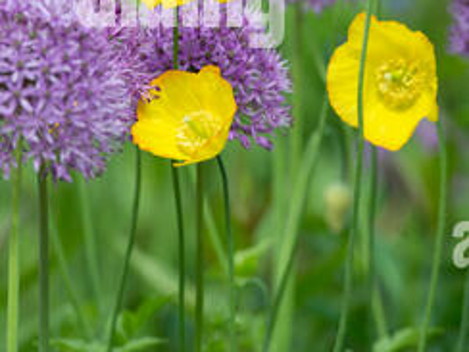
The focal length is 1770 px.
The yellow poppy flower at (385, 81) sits 0.757 m from the camera.
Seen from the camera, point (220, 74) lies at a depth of 0.720 m.
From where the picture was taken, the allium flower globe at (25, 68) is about 0.669 m away.
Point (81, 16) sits 0.682 m from the camera.
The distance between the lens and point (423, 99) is 0.740 m.
